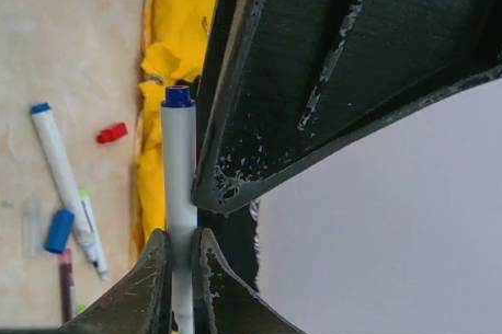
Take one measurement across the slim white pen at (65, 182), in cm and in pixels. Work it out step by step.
Actual size ≈ 13.6 cm
Edges: (38, 104), (95, 265)
Size in the image = √((95 − 38)² + (265 − 104)²) = 171 px
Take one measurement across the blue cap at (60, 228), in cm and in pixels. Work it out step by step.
Actual size ≈ 3.4 cm
Edges: (53, 253), (66, 209)
Size in the image = √((66 − 53)² + (253 − 209)²) = 46 px
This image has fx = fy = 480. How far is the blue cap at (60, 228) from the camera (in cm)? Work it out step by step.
Distance = focal length × actual size / size in the image = 480 × 3.4 / 46 = 35.5 cm
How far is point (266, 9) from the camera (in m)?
0.110
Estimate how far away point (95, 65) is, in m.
0.427
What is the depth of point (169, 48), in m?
0.492
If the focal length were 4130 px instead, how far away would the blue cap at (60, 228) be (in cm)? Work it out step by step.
Distance = focal length × actual size / size in the image = 4130 × 3.4 / 46 = 305.3 cm
